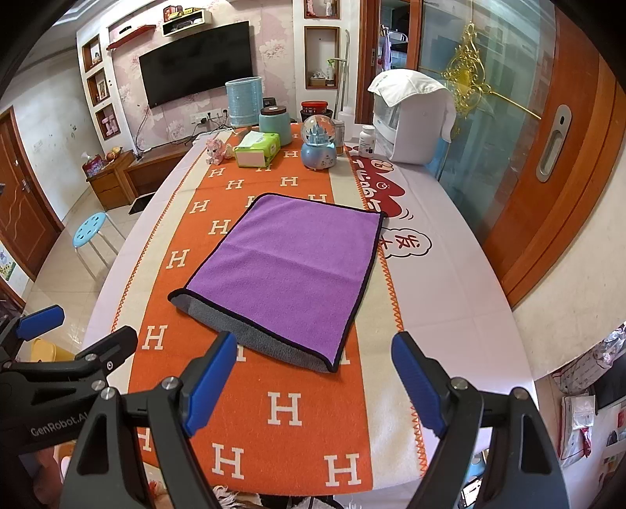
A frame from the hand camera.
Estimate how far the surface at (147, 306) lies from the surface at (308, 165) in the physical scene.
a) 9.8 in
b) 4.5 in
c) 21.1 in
c
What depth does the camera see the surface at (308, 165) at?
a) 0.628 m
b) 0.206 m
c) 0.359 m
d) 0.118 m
a
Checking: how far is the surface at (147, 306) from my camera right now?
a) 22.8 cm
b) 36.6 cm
b
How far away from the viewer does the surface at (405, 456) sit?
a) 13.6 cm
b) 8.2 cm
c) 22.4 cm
c
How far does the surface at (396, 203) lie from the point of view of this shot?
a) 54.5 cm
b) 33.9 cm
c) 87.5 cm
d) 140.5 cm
a
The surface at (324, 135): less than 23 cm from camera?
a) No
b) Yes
a
